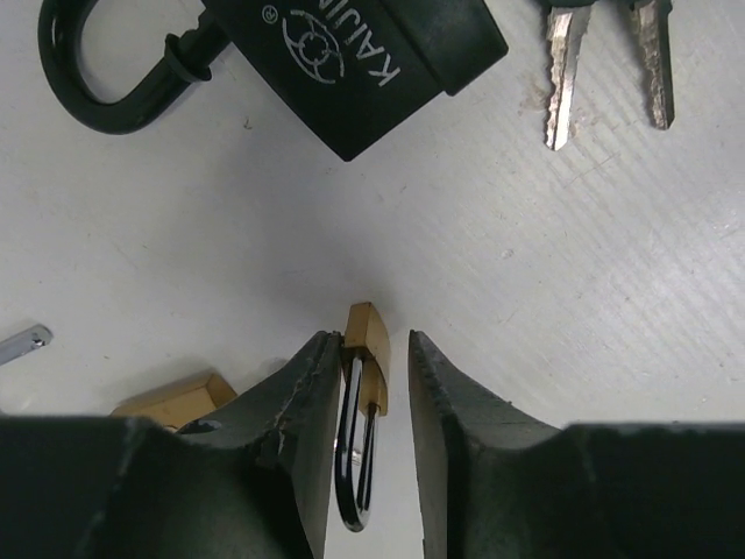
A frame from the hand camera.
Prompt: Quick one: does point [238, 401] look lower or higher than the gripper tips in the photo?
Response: In the photo, point [238, 401] appears lower than the gripper tips.

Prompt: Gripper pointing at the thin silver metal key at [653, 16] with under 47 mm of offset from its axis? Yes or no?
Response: No.

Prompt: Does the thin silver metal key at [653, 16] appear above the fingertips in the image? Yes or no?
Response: Yes.

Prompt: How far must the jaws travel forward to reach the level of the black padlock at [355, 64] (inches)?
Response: That'd be 0.8 in.

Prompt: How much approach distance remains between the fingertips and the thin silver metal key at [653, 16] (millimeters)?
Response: 41 mm or so.

